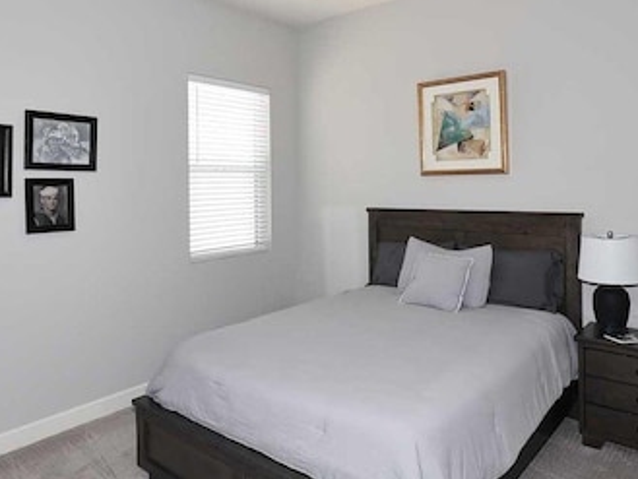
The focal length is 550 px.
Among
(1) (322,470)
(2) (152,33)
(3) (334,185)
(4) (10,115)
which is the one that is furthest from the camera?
(3) (334,185)

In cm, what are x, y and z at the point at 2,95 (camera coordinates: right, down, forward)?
(-175, -80, 297)

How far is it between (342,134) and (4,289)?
268 centimetres

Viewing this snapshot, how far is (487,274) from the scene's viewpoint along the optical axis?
3463 millimetres

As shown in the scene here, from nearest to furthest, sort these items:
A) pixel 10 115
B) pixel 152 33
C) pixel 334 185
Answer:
pixel 10 115 < pixel 152 33 < pixel 334 185

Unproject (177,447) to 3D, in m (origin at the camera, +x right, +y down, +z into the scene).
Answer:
(-0.64, 0.92, 2.61)

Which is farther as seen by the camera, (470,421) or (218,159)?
(218,159)

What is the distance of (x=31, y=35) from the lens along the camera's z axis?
9.99ft

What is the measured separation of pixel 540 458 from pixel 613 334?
767 mm

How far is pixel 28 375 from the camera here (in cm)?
324

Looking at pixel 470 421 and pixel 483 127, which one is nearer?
pixel 470 421

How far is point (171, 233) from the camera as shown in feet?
12.9

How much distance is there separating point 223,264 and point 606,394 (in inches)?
106

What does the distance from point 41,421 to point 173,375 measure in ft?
3.89

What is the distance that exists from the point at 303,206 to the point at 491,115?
73.4 inches

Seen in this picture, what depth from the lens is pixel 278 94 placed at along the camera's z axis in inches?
182

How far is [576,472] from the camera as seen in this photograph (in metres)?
2.87

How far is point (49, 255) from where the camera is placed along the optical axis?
3.28 m

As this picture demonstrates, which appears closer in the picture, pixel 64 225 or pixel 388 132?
pixel 64 225

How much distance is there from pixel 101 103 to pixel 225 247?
1.49 metres

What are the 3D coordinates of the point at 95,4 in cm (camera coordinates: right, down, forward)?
(-140, -148, 332)

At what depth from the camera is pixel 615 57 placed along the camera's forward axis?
3.18 metres

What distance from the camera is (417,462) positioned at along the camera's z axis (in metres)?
1.88
